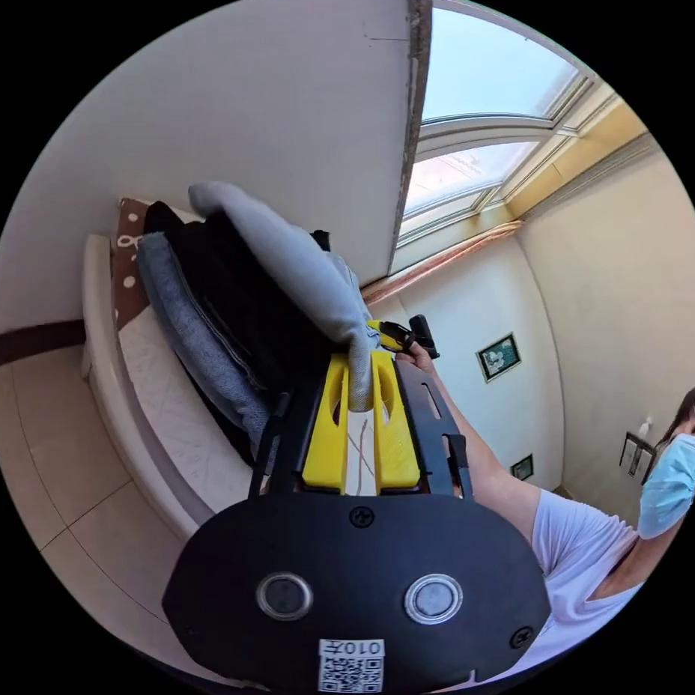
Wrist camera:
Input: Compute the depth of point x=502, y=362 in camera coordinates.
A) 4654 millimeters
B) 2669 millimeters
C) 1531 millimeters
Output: B
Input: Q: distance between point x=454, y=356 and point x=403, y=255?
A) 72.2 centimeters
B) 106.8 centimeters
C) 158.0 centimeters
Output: C
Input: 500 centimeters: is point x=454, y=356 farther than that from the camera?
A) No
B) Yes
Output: A
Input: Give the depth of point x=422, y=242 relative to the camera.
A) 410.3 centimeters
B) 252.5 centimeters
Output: B
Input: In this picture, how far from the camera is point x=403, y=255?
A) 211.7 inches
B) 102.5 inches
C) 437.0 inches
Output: B
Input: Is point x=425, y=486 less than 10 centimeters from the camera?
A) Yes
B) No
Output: A
